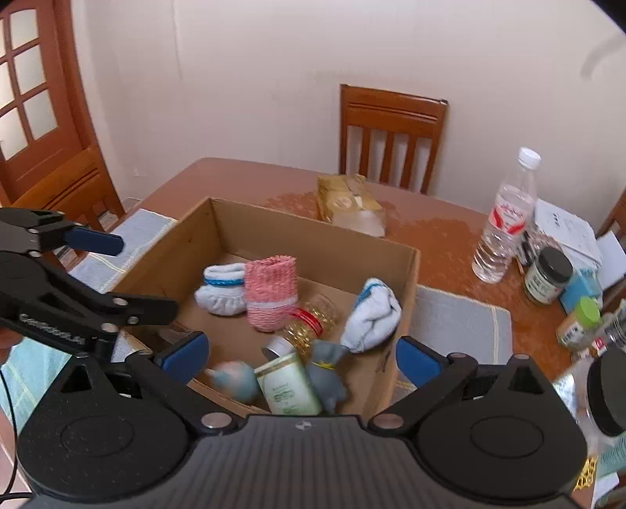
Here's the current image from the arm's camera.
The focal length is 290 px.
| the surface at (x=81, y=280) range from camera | 0.42 m |
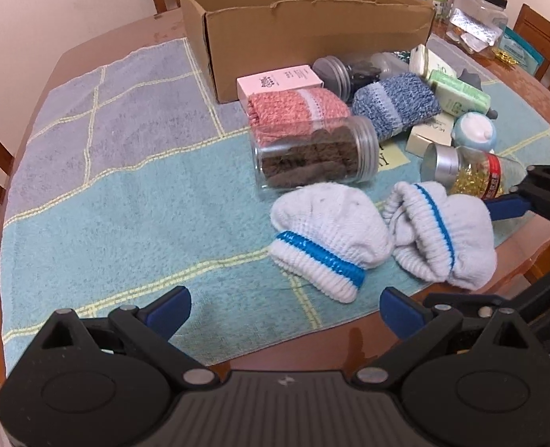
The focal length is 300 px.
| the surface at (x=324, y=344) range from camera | 0.17 m |
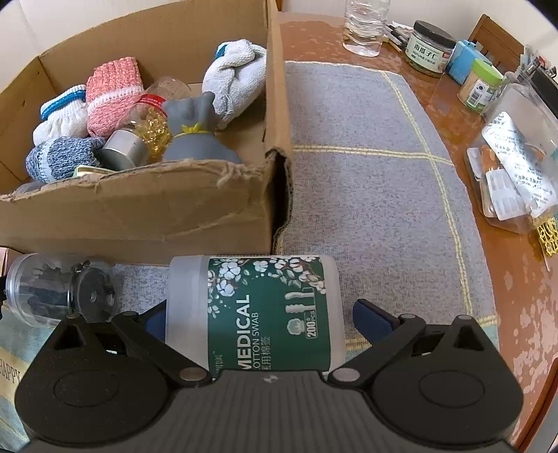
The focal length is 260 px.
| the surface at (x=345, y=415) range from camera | 0.04 m |
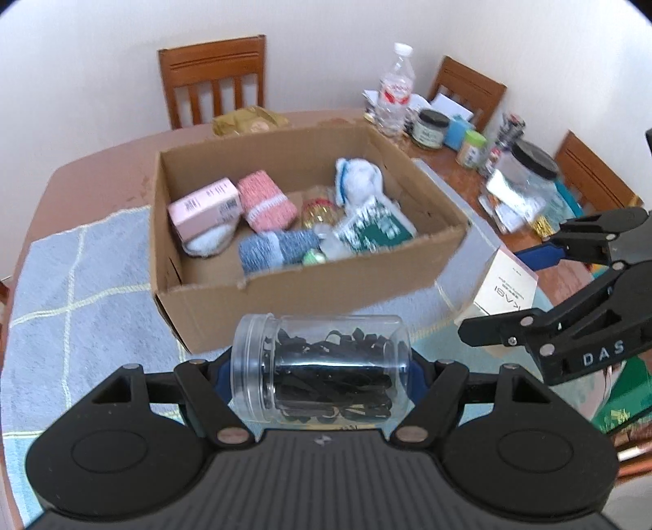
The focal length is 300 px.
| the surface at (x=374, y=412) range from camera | 0.12 m |
